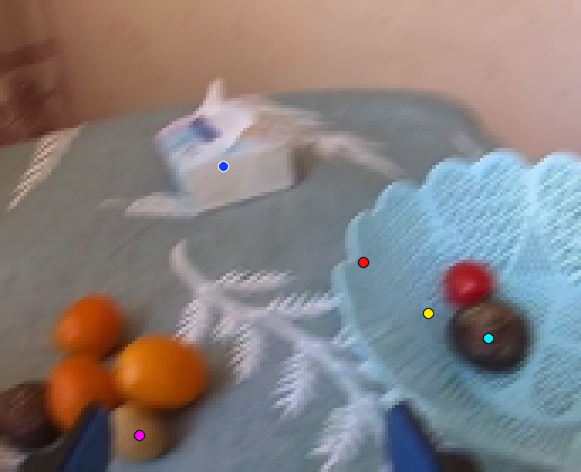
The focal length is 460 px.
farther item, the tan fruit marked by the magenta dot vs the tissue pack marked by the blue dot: tissue pack
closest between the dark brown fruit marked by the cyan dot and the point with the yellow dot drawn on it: dark brown fruit marked by the cyan dot
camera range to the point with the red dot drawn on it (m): 0.231
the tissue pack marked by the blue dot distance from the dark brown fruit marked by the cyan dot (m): 0.240
